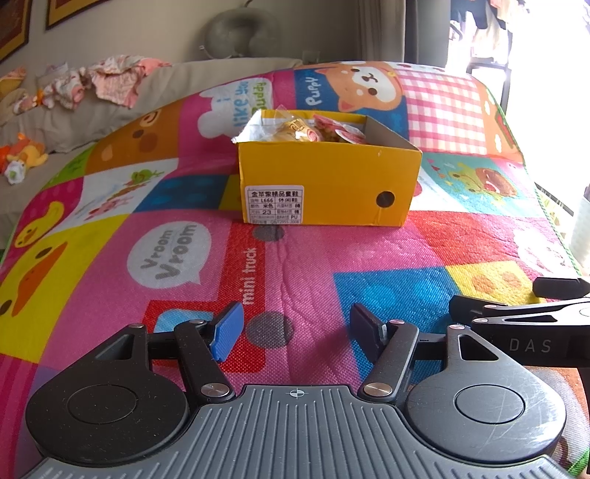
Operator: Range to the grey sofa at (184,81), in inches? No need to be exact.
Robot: 35 in
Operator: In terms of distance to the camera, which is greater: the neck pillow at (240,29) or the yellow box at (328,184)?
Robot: the neck pillow
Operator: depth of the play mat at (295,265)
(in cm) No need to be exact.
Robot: 21 cm
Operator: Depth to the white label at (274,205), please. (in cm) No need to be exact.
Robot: 24 cm
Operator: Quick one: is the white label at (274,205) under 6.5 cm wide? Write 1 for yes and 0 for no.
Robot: 1
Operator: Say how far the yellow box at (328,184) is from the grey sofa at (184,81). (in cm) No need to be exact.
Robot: 100 cm
